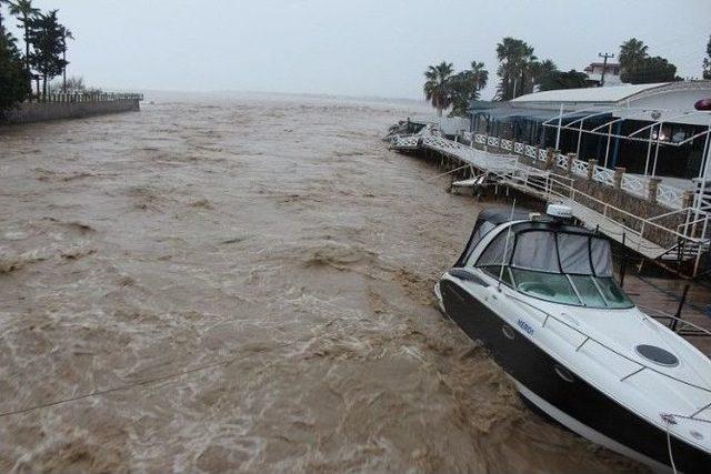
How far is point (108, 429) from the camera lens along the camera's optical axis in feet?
23.9

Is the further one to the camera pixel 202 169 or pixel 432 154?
pixel 432 154

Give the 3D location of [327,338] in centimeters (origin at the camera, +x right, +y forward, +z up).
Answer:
(-52, 1002, -186)

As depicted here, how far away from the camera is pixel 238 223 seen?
1753 centimetres

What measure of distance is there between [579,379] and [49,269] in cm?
1153

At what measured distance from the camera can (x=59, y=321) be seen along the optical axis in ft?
33.0

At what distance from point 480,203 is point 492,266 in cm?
1613

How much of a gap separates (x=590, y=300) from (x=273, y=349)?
5207 mm

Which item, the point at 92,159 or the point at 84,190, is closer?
the point at 84,190

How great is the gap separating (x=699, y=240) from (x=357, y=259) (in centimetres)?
796

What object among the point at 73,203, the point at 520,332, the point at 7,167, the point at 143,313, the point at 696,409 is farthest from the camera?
the point at 7,167

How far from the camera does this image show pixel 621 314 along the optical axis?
25.1ft

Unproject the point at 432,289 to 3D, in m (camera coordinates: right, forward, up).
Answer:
(1.79, 12.59, -1.21)

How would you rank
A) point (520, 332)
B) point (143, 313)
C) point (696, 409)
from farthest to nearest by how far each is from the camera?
point (143, 313) → point (520, 332) → point (696, 409)

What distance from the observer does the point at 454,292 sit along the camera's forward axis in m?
9.38

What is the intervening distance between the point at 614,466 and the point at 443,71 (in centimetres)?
6574

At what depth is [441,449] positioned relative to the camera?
7.23 m

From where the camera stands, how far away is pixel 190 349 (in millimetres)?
9375

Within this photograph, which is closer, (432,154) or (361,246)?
(361,246)

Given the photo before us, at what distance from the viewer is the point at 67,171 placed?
25250 mm

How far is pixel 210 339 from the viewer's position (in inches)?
384

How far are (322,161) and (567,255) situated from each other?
27485 millimetres

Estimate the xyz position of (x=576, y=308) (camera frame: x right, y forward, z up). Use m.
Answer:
(3.10, 7.64, -1.00)
